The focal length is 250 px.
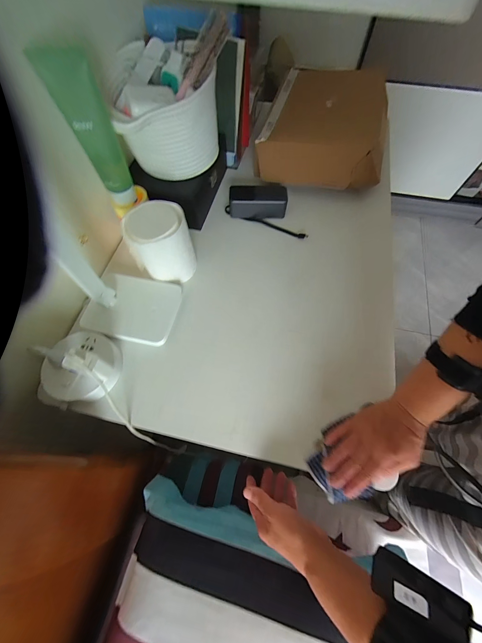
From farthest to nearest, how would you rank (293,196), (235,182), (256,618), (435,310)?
(435,310) → (235,182) → (293,196) → (256,618)

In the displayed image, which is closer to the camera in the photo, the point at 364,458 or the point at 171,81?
the point at 364,458

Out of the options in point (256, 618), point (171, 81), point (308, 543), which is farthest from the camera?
point (171, 81)

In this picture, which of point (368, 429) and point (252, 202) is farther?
point (252, 202)

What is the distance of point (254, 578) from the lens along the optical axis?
1.144 feet

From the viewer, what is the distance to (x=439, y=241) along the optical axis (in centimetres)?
157.6

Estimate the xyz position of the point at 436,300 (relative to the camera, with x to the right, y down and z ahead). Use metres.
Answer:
(1.129, -0.120, 1.476)

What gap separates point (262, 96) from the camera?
2.611 feet

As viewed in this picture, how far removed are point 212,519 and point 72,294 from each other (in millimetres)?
474

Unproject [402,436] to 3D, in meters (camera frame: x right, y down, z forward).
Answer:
(0.222, 0.159, 0.352)

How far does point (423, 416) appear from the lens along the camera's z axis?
35.1 centimetres

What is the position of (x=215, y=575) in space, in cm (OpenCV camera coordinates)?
(-3.5, 34.7, 34.8)

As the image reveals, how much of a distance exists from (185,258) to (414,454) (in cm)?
46.8

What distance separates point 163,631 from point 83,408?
0.310m

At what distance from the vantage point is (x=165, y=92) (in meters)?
0.422

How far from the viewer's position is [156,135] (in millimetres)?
428

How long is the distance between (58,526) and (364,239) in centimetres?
81.5

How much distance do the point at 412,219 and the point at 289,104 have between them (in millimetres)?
1500

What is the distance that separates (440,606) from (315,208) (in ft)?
2.092

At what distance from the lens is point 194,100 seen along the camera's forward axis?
15.91 inches

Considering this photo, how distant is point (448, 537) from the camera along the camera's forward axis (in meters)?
0.436

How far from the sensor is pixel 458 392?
322 mm

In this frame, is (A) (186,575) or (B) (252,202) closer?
(A) (186,575)
